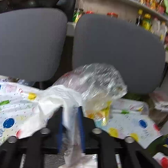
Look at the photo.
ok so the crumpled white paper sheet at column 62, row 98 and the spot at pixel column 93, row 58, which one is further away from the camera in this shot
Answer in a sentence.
The spot at pixel column 93, row 58 is deeper.
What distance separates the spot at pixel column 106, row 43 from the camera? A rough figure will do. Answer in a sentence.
The camera is 0.34 m from the spot at pixel column 106, row 43.
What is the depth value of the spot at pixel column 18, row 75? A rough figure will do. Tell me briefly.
Roughly 0.35 m.
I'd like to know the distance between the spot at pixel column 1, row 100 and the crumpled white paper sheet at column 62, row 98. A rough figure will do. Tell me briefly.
Approximately 0.36 m.
